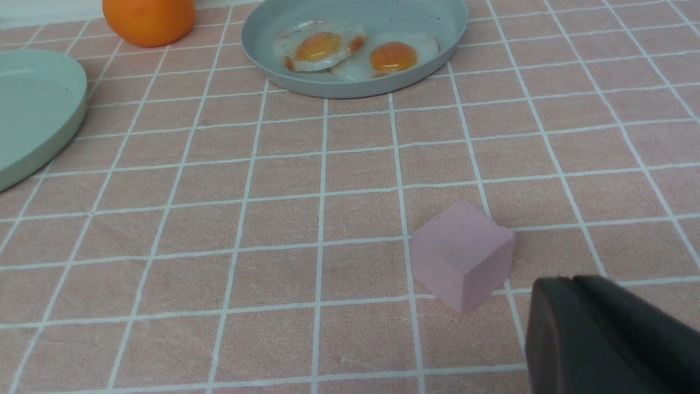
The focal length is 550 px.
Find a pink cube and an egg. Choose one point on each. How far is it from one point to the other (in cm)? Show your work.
Pink cube: pixel (463, 245), depth: about 25.0 cm
Egg: pixel (315, 44), depth: about 44.8 cm
Offset in the image plane: about 16.4 cm
Depth offset = 44.8 - 25.0 = 19.8 cm
Distance = sqrt(offset in the image plane^2 + depth offset^2) = sqrt(16.4^2 + 19.8^2) = 25.7 cm
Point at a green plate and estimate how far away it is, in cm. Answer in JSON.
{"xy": [20, 87], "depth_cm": 46.4}
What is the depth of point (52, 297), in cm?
30.1
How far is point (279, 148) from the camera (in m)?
0.375
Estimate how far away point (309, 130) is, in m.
0.387
